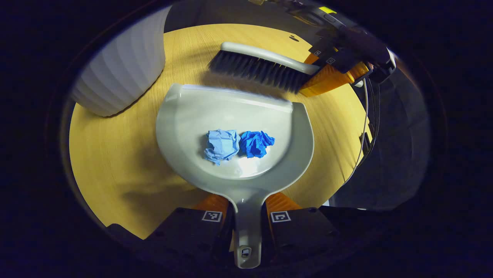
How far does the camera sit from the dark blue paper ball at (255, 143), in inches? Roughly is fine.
I'd say 6 inches.
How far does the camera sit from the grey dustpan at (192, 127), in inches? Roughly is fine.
I'd say 6 inches.
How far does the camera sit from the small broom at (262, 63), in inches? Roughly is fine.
I'd say 5 inches.
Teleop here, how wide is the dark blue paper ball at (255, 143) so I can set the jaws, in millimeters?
Somewhere near 42 millimeters.
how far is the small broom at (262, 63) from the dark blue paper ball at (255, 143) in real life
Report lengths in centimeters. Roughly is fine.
11 centimeters or so.
